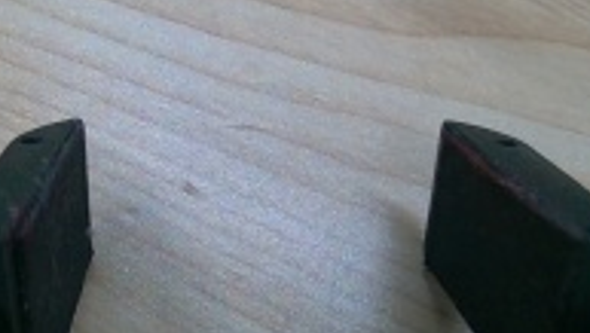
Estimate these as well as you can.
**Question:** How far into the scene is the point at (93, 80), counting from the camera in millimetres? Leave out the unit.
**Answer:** 123

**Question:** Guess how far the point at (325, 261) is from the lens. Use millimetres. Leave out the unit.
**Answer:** 112

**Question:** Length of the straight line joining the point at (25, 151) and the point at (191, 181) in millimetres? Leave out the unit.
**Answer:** 37

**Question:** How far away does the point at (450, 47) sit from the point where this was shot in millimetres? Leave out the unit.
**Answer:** 135

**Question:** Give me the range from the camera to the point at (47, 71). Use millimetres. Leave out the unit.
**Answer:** 122

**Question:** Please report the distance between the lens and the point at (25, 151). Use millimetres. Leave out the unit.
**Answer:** 83

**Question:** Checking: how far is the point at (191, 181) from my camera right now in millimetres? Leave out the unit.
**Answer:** 116

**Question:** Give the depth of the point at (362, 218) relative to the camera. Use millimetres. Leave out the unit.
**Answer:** 117

